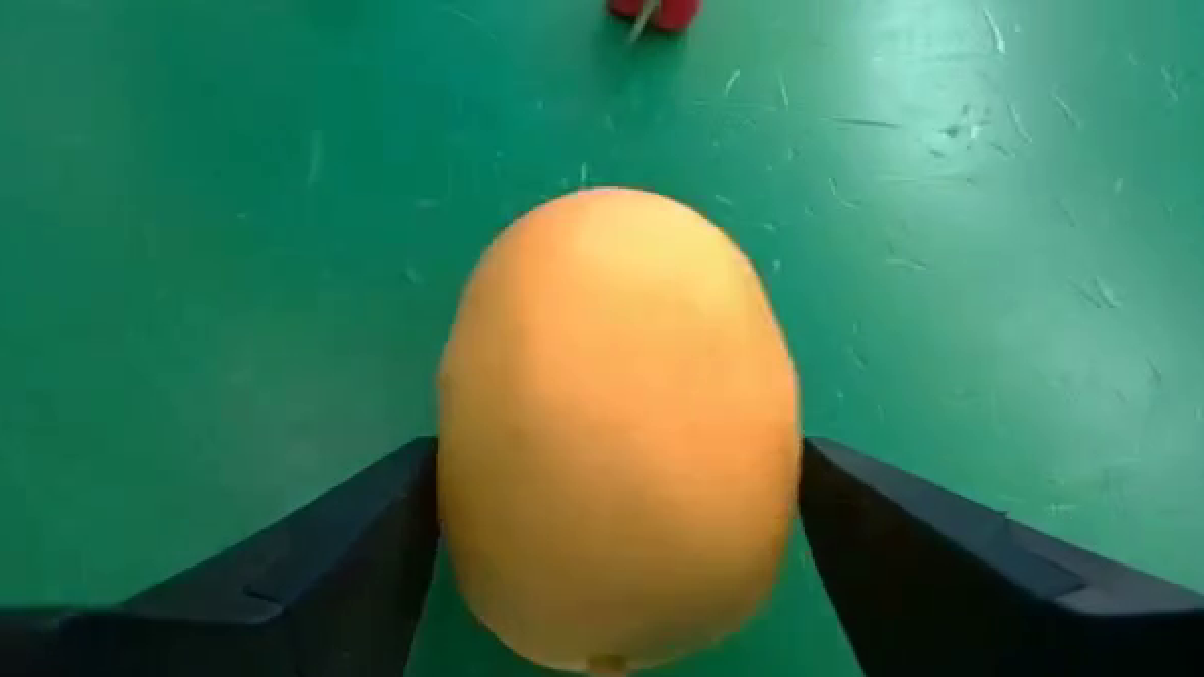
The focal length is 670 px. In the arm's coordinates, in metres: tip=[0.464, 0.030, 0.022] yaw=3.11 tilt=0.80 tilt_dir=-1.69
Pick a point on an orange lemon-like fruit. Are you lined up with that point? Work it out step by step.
Orange lemon-like fruit: pixel (619, 424)
Spot straight below the gripper: (643, 479)
Gap right in the picture ≈ -0.008 m
Gap up in the picture ≈ 0.000 m
Picture right, in the arm's axes = (cos(yaw), sin(yaw)) = (cos(3.11), sin(3.11)) = (-1.000, 0.032)
Picture up, in the arm's axes = (-sin(yaw), cos(yaw)) = (-0.032, -1.000)
Move = gap right × picture right + gap up × picture up = -0.008 × (-1.000, 0.032) + 0.000 × (-0.032, -1.000) = (0.008, 0.000) m
New position = tip + move = (0.464, 0.030) + (0.008, 0.000) = (0.472, 0.030) m
Distance to move = √(0.008² + 0.000²) = 0.008 m
Lined up (within 0.02 m)? 0.008 < 0.02, so yes
